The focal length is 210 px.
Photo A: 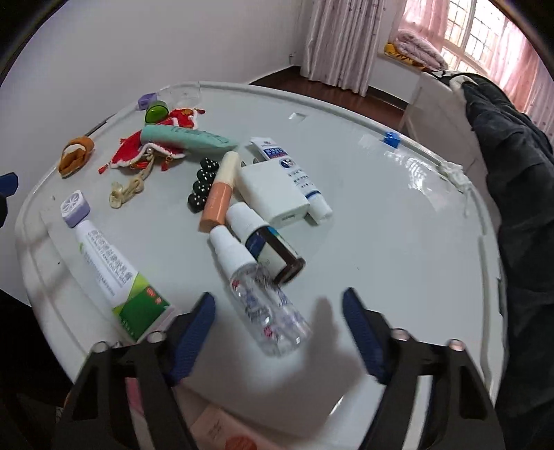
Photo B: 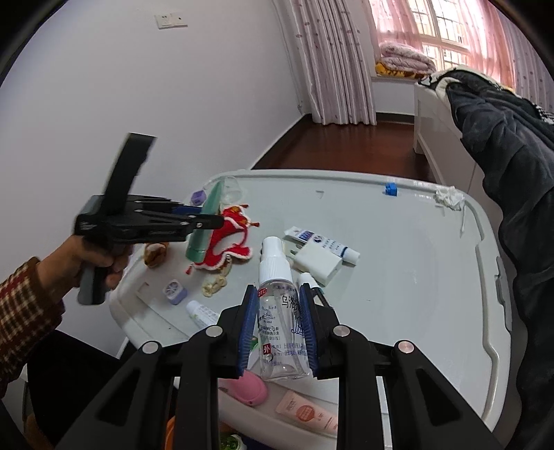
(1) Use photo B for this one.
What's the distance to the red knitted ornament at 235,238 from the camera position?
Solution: roughly 359 mm
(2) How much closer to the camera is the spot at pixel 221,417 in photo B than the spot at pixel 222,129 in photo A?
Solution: 69 mm
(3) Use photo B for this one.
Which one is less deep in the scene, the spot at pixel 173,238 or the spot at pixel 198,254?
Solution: the spot at pixel 173,238
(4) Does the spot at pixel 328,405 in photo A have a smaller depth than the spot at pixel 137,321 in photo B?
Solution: yes
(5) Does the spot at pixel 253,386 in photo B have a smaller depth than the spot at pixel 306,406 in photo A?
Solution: no
